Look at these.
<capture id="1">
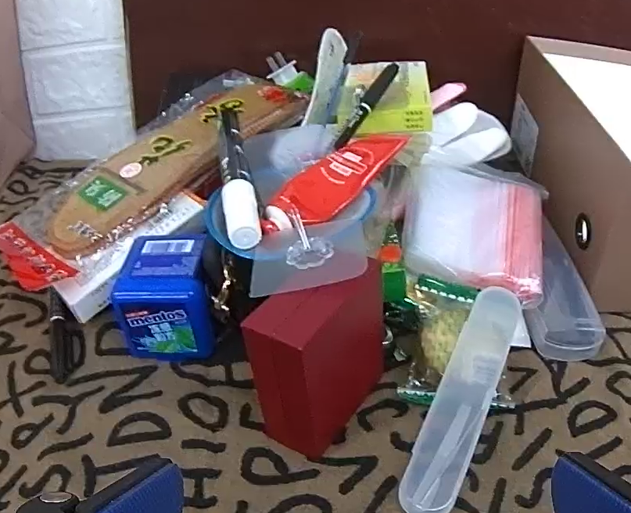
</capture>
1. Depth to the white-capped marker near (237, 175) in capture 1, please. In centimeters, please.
32.9 centimeters
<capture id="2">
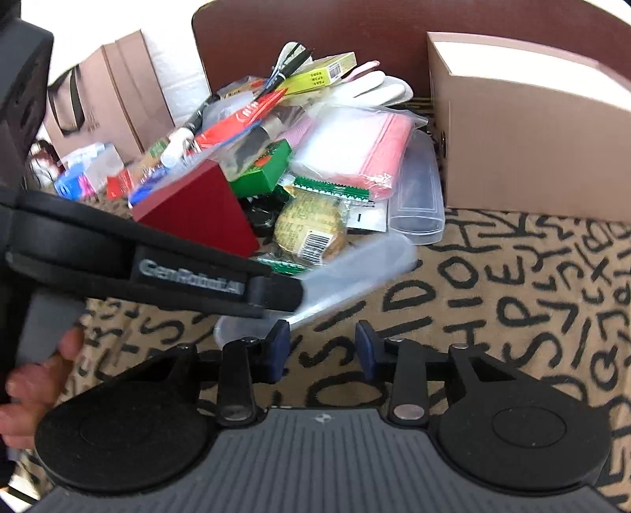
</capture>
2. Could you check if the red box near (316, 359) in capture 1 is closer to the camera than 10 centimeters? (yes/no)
no
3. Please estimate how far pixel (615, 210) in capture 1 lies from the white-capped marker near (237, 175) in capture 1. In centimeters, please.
23.0 centimeters
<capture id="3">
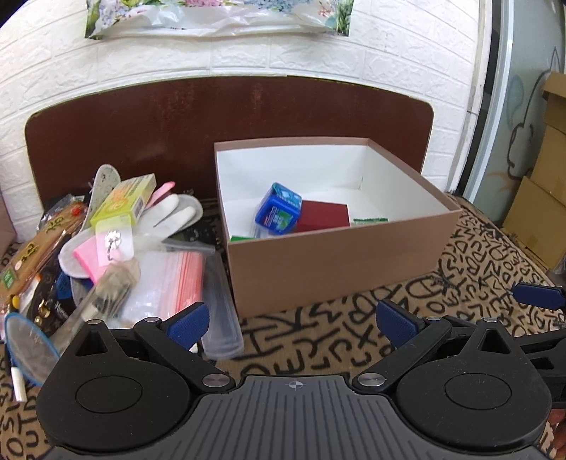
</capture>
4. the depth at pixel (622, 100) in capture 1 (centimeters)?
53.5 centimeters
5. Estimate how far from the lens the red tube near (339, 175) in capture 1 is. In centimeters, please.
34.4 centimeters
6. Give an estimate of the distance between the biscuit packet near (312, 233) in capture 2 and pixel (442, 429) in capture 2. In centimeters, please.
16.6 centimeters
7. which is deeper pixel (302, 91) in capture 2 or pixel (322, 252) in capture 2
pixel (302, 91) in capture 2
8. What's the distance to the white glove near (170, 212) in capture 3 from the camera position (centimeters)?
33.6 centimeters
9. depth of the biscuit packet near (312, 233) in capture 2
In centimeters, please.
20.4 centimeters
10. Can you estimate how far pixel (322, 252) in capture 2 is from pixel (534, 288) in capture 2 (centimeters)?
15.2 centimeters
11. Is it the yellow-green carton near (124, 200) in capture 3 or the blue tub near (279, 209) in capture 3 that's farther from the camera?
the blue tub
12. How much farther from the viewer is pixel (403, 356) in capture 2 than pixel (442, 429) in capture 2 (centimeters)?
3.6 centimeters
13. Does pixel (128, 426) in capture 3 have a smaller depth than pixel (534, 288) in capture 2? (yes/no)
yes
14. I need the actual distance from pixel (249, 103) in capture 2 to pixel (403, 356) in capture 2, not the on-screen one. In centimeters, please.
25.8 centimeters
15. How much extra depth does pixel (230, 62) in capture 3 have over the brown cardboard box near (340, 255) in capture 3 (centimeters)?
9.6 centimeters
